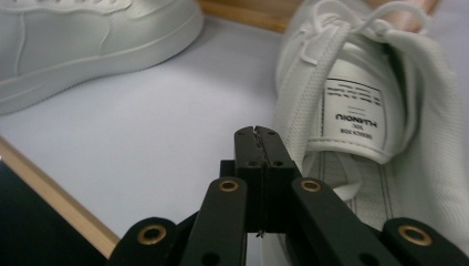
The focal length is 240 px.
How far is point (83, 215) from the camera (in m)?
0.189
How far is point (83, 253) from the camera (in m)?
0.172
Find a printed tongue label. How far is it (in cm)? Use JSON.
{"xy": [354, 115], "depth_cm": 15.0}
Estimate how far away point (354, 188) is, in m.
0.169
